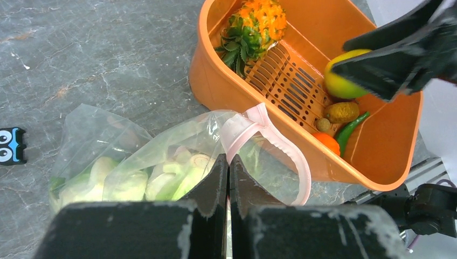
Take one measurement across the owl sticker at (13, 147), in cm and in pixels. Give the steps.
Real size ≈ 4.8 cm
Opposite edges: (13, 127), (13, 164)
Size in pixels = 164 - 127 = 37 px
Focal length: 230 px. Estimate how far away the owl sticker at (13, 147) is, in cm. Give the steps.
Distance = focal length * real size / size in pixels = 230 * 4.8 / 37 = 29.8 cm
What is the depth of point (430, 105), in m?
0.662
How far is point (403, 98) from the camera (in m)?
0.434
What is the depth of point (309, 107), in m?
0.502
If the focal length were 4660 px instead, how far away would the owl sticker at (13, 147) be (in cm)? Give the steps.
Distance = focal length * real size / size in pixels = 4660 * 4.8 / 37 = 604.5 cm
